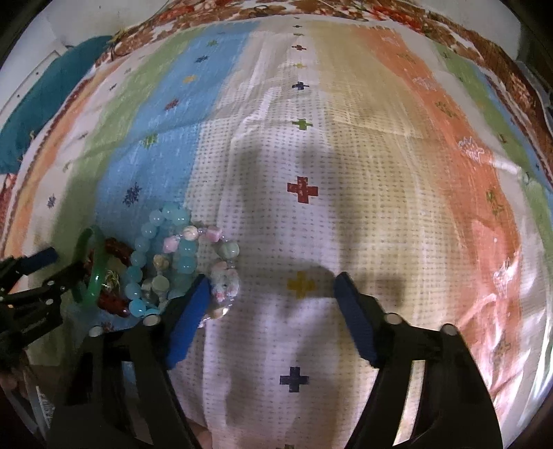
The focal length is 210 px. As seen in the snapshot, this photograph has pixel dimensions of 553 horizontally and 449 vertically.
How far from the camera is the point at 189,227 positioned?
128mm

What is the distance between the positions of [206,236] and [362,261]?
0.310ft

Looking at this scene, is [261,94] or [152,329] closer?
[152,329]

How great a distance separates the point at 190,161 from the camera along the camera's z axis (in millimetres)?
151

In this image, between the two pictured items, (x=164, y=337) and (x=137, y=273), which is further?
(x=137, y=273)

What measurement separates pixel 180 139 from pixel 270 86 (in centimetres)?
10.0

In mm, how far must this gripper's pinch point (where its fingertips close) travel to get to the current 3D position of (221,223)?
52

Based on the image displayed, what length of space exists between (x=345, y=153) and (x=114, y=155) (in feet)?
0.749

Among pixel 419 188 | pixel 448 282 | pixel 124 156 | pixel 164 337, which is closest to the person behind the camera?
pixel 164 337

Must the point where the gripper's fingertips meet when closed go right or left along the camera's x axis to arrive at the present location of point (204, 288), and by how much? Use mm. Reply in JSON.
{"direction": "left", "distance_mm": 39}

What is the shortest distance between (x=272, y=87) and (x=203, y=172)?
0.366 feet

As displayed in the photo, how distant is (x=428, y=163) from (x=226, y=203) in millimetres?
159

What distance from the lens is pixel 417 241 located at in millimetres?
115

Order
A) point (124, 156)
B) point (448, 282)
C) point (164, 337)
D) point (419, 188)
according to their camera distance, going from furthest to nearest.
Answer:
point (124, 156)
point (419, 188)
point (448, 282)
point (164, 337)

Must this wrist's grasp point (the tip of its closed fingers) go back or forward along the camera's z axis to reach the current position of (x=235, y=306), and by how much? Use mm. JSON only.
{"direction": "back", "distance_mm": 18}

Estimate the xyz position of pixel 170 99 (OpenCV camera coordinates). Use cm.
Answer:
(-12.3, -14.7, 19.3)

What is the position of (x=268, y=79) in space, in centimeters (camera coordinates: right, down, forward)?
(-0.8, -15.3, 18.3)

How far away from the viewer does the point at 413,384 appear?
84 mm

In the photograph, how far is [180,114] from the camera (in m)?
0.177

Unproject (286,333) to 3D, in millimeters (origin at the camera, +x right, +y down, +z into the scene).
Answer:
(6, 58, 103)

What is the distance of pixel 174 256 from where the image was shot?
0.125 meters

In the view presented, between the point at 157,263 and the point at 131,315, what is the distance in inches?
1.89

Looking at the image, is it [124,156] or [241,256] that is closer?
[241,256]

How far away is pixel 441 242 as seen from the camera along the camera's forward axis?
11.3 cm

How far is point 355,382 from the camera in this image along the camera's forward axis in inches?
3.49

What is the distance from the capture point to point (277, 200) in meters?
0.130

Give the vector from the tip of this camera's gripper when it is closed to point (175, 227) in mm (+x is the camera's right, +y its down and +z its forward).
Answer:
(-69, -36, 4)
